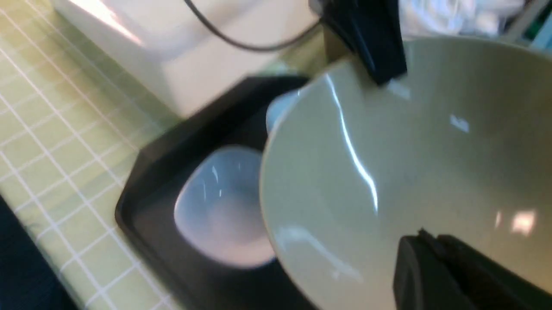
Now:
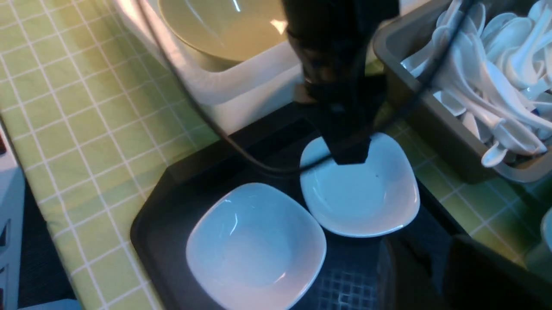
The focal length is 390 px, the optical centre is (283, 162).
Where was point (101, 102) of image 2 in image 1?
[62, 109]
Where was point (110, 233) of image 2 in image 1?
[94, 223]
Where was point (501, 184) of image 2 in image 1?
hidden
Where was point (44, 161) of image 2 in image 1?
[14, 171]
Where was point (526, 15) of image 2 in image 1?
out of view
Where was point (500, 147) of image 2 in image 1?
hidden
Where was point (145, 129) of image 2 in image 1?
[110, 125]
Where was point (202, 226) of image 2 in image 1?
[185, 195]
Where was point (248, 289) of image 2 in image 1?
[241, 244]
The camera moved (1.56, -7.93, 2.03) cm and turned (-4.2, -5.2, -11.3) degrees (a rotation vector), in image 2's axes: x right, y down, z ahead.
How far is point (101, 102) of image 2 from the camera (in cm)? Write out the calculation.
Same point in image 1: (62, 109)
Lens distortion: small
Without the rotation = (62, 109) rotated by (4.2, 5.2, 11.3) degrees = (120, 45)
Shift in y = 45 - 102 = -57 px
Pixels from centre = 45 - 162 = -117 px
Depth = (focal length · move down - pixels from centre · move ahead) / shift = (390 · (-7.93) - (-117) · 2.03) / (-57) = (-3092.7 - (-237.51)) / (-57) = -2855.19 / (-57) = 50.1 cm
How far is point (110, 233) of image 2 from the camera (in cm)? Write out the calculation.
Same point in image 1: (94, 223)
Lens distortion: small
Without the rotation = (94, 223) rotated by (4.2, 5.2, 11.3) degrees = (132, 159)
Shift in y = 159 - 233 = -74 px
Pixels from centre = 159 - 162 = -3 px
Depth = (focal length · move down - pixels from centre · move ahead) / shift = (390 · (-7.93) - (-3) · 2.03) / (-74) = (-3092.7 - (-6.09)) / (-74) = -3086.61 / (-74) = 41.7 cm
